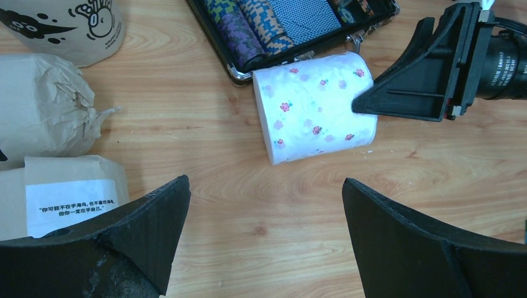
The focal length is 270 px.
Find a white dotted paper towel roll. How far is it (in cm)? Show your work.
Position in the image: (306, 90)
Edges: (308, 60), (327, 152)
Apparent span = √((327 − 308)² + (152 − 60)²) = 94 px
True span ≈ 10.0 cm
Depth = focal length × true span ÷ apparent span = 270 × 10.0 ÷ 94 = 28.7 cm
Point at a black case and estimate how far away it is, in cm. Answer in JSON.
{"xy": [352, 33], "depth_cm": 39.2}
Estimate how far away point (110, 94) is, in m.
0.326
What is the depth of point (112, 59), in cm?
33.5
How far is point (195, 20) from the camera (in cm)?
37.4
